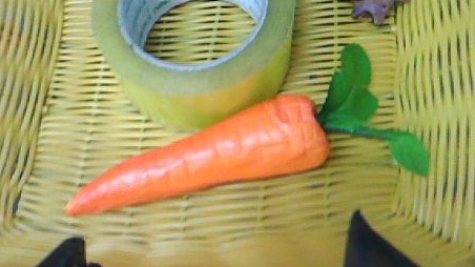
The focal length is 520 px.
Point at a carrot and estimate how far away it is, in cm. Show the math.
Location: (276, 137)
Edge pixels: (108, 169), (322, 127)
Size in pixels = √((322 - 108)² + (169 - 127)²) = 218 px
True size ≈ 11.3 cm
Distance = focal length · true size / size in pixels = 520 · 11.3 / 218 = 27.0 cm
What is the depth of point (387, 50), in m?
0.313
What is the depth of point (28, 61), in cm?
31.5
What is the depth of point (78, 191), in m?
0.276
